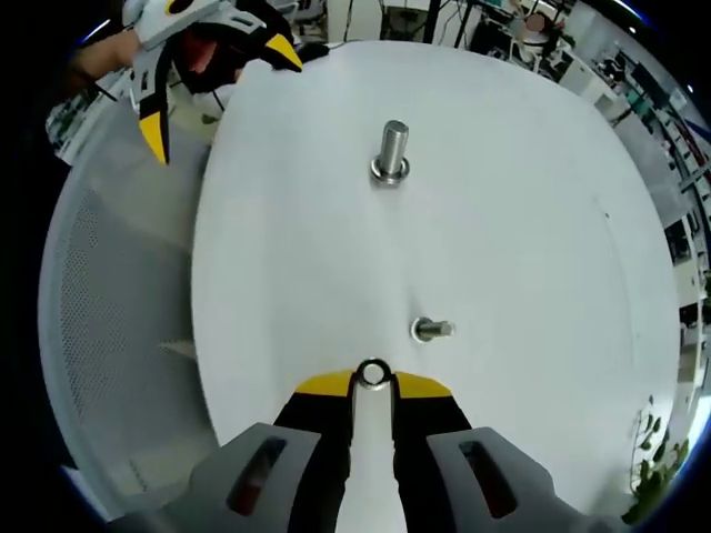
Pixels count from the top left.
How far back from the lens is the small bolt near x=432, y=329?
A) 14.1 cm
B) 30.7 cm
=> A
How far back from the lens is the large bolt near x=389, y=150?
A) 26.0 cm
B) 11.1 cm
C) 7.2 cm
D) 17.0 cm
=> D
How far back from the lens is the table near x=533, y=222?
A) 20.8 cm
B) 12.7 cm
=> A
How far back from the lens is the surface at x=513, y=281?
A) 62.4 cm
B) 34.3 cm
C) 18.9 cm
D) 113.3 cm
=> C
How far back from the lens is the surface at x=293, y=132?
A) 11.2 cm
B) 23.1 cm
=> B
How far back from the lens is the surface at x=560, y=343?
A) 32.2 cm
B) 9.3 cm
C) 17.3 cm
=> C
